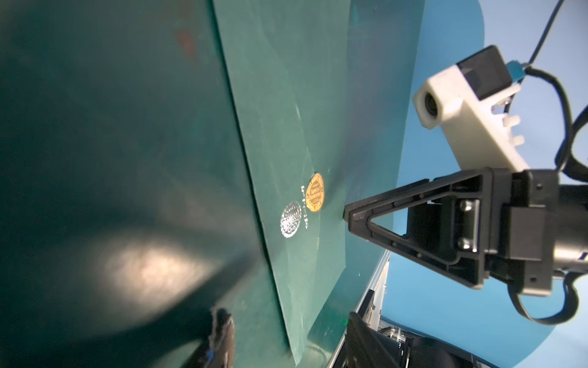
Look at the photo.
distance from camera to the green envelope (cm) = 9
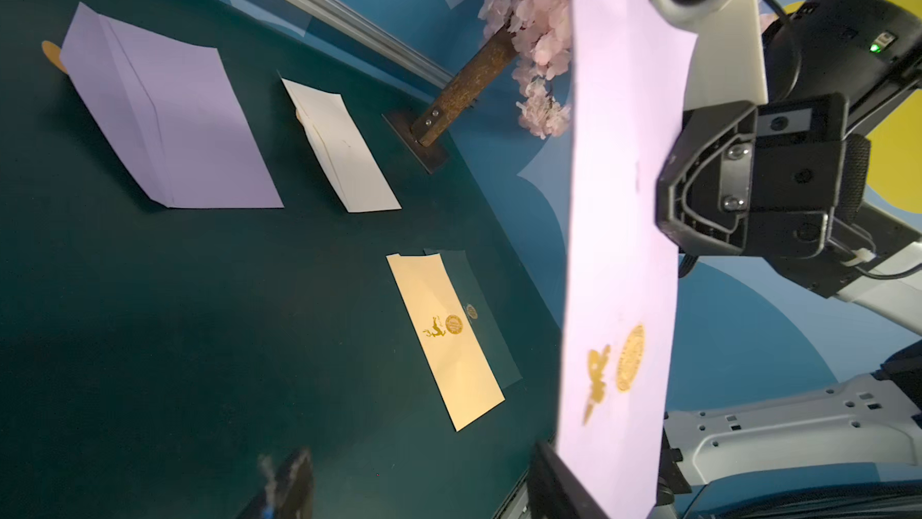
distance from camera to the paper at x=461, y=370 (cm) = 44
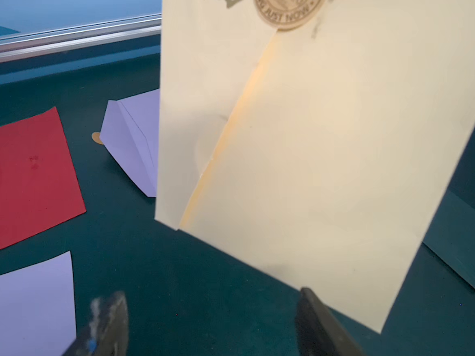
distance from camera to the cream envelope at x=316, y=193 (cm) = 11
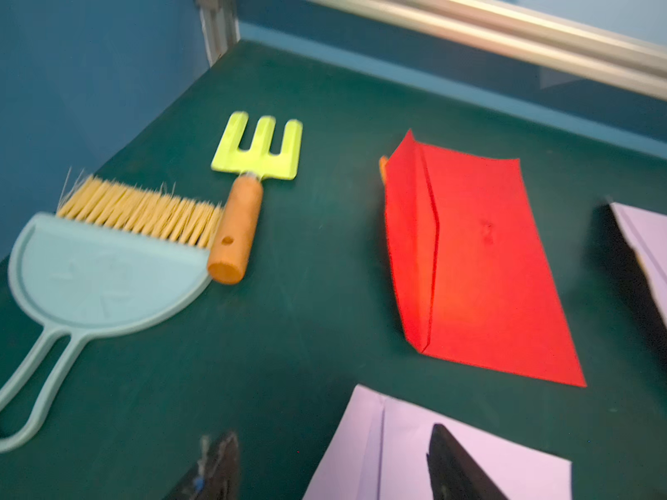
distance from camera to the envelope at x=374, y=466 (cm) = 14
